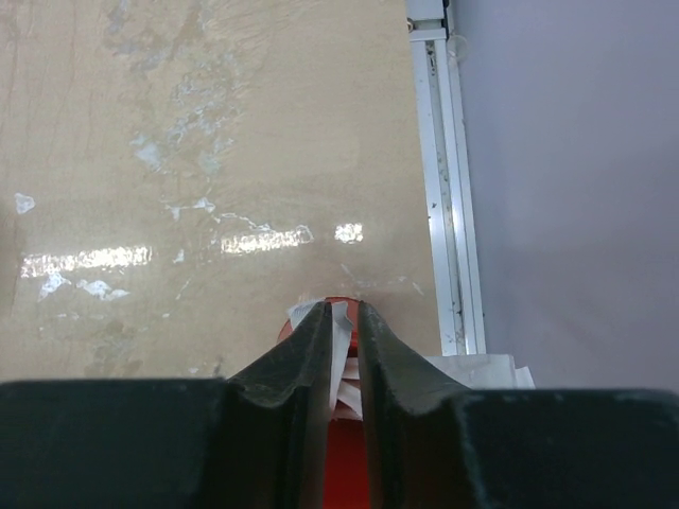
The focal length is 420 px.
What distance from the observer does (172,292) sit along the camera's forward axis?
355 mm

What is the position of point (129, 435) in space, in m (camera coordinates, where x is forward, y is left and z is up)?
(0.031, 0.016, -0.013)

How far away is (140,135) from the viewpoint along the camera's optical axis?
0.346 meters

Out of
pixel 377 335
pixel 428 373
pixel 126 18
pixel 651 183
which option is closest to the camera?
pixel 428 373

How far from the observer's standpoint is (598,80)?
23.0 cm

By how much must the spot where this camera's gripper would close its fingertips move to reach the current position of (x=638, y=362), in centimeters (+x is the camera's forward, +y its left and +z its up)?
(7.6, -16.0, -3.7)

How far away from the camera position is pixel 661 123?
194 millimetres

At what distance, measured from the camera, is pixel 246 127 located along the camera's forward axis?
13.85 inches

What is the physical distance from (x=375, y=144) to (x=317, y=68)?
0.264ft

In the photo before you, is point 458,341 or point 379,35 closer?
point 379,35

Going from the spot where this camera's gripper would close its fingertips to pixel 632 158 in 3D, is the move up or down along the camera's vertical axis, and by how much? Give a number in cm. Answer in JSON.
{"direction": "up", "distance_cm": 7.1}

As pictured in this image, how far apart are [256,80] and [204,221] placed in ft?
0.416

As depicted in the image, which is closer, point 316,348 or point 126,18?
point 316,348

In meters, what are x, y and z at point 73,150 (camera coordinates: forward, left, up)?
(0.343, 0.228, 0.092)

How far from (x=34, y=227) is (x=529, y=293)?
409 millimetres

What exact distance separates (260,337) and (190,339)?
0.060 metres

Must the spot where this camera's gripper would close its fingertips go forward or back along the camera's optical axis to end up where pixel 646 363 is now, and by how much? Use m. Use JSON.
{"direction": "forward", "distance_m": 0.070}

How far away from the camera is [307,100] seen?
35.4cm

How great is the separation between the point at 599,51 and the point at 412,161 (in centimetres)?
16.2

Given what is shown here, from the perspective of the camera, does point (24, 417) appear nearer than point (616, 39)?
Yes

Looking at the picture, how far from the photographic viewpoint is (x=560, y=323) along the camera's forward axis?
0.963 ft

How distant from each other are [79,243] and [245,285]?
0.143 meters

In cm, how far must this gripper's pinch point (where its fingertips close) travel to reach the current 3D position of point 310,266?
21.5

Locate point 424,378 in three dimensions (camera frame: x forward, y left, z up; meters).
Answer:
(0.081, -0.015, -0.023)

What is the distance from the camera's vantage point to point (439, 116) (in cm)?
38.3

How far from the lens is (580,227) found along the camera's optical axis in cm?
26.2

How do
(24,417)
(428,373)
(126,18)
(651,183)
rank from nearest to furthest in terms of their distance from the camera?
1. (24,417)
2. (428,373)
3. (651,183)
4. (126,18)
